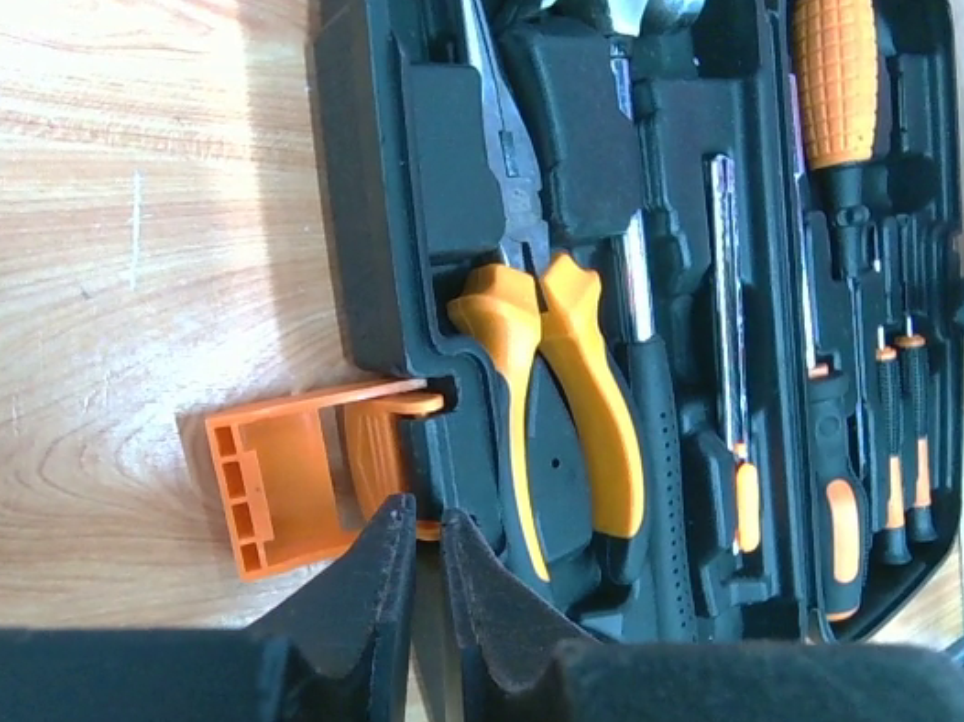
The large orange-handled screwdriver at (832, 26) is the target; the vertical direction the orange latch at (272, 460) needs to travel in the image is up.
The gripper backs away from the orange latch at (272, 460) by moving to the right.
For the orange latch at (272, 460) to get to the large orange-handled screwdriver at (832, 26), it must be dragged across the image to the right.
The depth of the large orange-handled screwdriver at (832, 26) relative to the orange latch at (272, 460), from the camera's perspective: farther.
